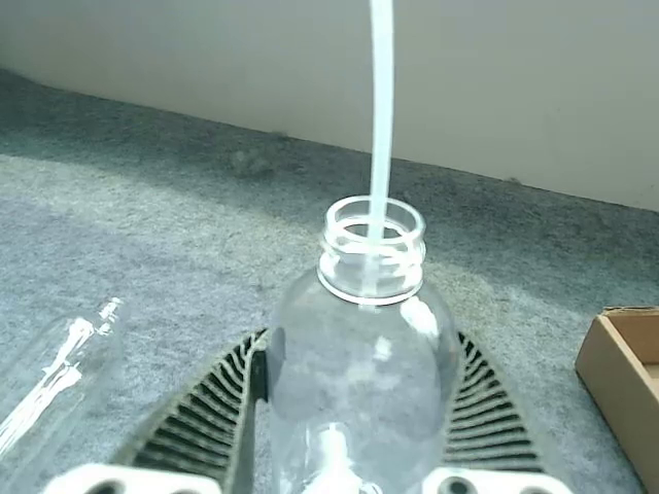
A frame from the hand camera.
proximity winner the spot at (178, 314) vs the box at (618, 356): the box at (618, 356)
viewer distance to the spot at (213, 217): 37.6 cm
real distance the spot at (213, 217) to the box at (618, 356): 29.1 cm
